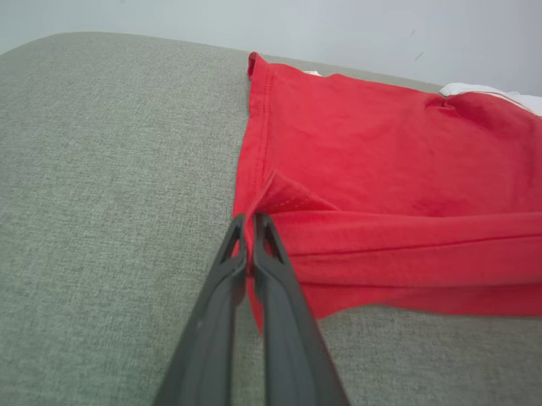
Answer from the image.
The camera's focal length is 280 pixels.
Tell me the distance between the camera and the point at (340, 57). [cm] Around 54.3 cm
I want the one farther from the camera, the point at (470, 17) or the point at (218, 154). The point at (470, 17)
The point at (497, 18) closer than the point at (88, 330)? Nope
Tell me the distance from the viewpoint to the point at (440, 148). [cm] Around 23.3 cm
How far is the point at (470, 17) away from the point at (497, 18)? [cm] Around 5.1 cm
Guess how far the point at (489, 306) is from the lens. [cm] Around 15.3 cm
I'd like to know the distance between the point at (340, 57) and the point at (88, 330). [cm] Around 59.0 cm
